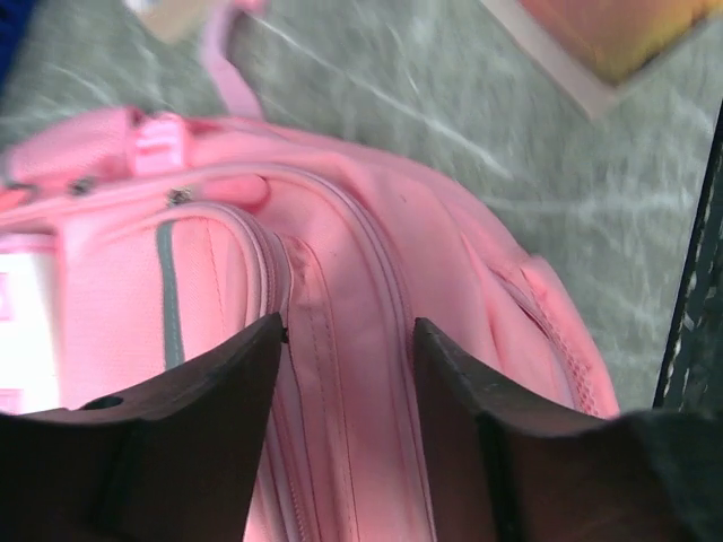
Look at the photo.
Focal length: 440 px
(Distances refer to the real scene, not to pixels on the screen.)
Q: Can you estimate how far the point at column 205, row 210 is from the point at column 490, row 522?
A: Approx. 14.5cm
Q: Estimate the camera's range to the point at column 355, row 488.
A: Approx. 14.7cm
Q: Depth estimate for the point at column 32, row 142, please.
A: Approx. 26.3cm
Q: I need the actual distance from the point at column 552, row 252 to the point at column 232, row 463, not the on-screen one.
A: Approx. 22.1cm
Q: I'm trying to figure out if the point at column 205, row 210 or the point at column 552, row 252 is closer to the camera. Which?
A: The point at column 205, row 210
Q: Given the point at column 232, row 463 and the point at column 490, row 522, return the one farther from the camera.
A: The point at column 232, row 463
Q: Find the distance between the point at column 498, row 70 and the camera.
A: Approx. 26.4cm
